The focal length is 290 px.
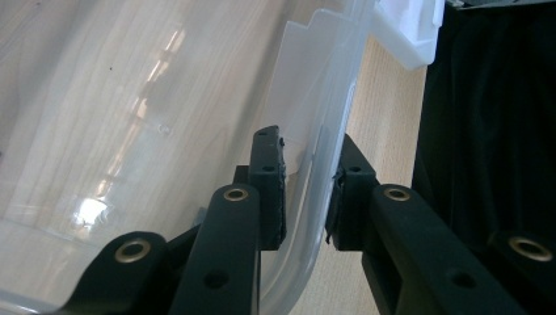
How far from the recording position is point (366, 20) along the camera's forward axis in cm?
8.0

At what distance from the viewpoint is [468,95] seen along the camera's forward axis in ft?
0.791

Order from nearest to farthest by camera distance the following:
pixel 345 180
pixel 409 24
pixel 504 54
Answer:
pixel 345 180 → pixel 409 24 → pixel 504 54

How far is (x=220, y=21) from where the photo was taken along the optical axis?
0.197 meters

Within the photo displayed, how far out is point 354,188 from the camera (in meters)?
0.074

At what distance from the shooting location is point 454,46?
289 millimetres

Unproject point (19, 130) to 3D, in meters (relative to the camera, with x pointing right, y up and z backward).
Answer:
(-0.143, 0.015, -0.156)

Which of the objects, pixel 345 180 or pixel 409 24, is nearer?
pixel 345 180

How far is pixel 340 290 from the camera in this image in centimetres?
15.9

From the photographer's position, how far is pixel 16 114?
0.518 feet

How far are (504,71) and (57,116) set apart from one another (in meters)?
0.334

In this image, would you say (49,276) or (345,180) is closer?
(345,180)

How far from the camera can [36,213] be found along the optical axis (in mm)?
146

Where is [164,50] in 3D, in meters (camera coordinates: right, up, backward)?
(-0.073, 0.069, -0.183)

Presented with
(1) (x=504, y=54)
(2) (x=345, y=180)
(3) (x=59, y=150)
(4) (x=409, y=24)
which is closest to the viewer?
(2) (x=345, y=180)

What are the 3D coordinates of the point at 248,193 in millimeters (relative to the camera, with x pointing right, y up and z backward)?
(-7, -9, -68)

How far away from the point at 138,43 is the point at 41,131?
0.250 feet

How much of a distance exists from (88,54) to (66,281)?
0.130m

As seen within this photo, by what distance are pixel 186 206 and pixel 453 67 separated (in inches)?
10.71

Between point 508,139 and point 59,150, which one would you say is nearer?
point 59,150

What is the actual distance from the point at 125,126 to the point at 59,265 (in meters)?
0.079

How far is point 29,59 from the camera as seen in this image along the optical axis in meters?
0.168

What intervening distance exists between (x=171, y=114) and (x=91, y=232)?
0.253 feet
